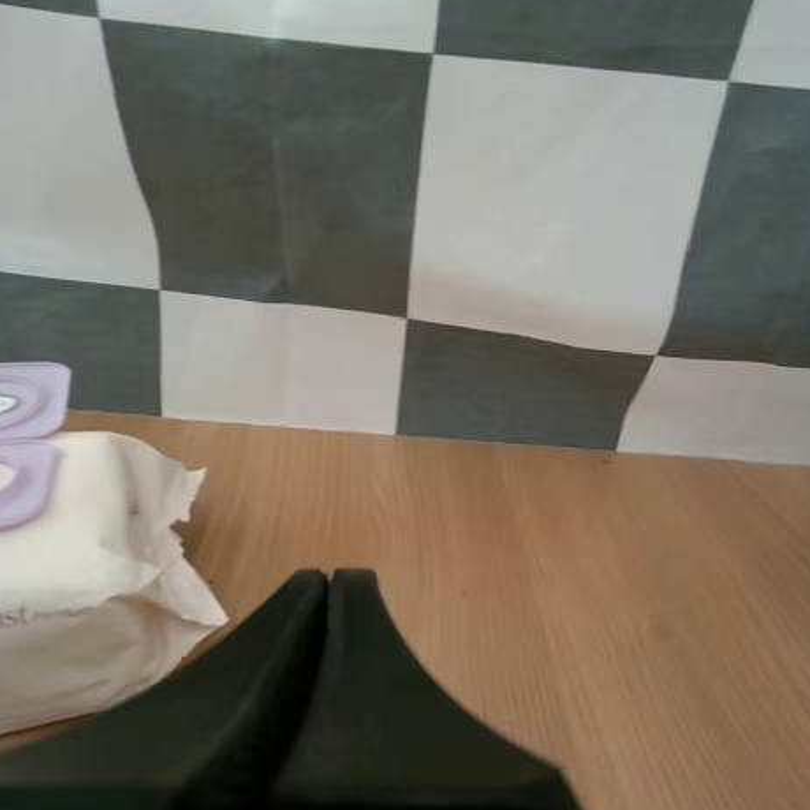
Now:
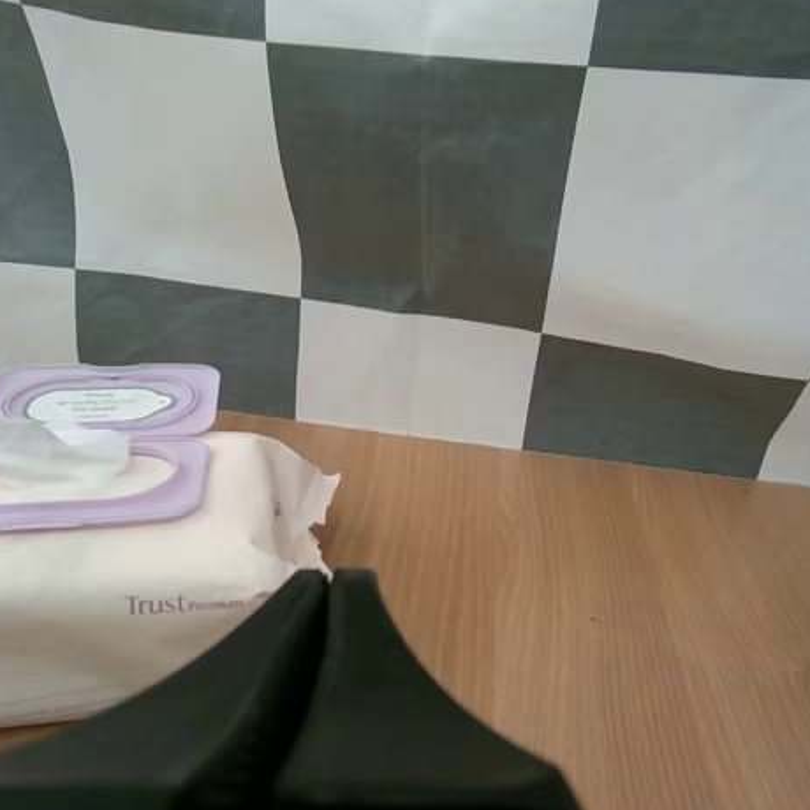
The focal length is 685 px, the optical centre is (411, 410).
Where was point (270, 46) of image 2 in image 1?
[105, 23]
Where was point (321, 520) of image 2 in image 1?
[184, 517]
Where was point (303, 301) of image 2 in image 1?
[162, 293]
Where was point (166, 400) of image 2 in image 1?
[8, 402]
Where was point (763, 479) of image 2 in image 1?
[621, 450]
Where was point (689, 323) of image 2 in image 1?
[545, 304]
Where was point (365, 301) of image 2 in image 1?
[227, 291]
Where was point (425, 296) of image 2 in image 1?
[289, 284]
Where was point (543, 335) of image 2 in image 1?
[408, 320]
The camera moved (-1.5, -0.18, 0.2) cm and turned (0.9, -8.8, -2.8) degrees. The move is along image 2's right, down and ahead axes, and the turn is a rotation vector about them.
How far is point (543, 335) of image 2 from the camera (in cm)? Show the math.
Same point in image 1: (408, 320)
Lens distortion: small
Without the rotation = (408, 320) rotated by (-0.9, 8.8, 2.8) degrees = (518, 333)
Shift in x = 518 - 543 = -25 px
Pixels from centre = 518 - 411 = 107 px
Depth = (focal length * move right - pixels from centre * move ahead) / shift = (685 * (-1.5) - 107 * 0.2) / (-25) = (-1027.5 - 21.4) / (-25) = -1048.9 / (-25) = 42.0 cm
